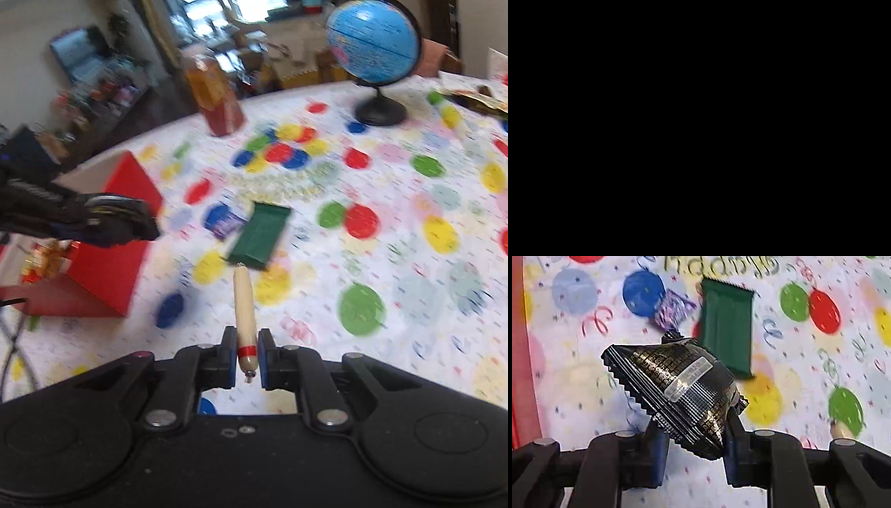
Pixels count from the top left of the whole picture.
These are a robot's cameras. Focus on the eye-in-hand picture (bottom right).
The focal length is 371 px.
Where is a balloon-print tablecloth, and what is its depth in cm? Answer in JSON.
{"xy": [846, 296], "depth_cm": 38.5}
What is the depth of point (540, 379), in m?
0.263
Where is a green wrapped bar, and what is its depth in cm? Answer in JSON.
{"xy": [726, 323], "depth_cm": 31.7}
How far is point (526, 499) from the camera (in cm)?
6.7
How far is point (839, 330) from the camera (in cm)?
36.4
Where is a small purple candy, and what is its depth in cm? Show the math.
Position in the image: (672, 309)
Endpoints: (658, 304), (685, 319)
Apparent span = sqrt((685 - 658)^2 + (319 - 304)^2) = 31 px
True span ≈ 2.6 cm
Distance from the camera = focal length * true span / apparent span = 371 * 2.6 / 31 = 31.1 cm
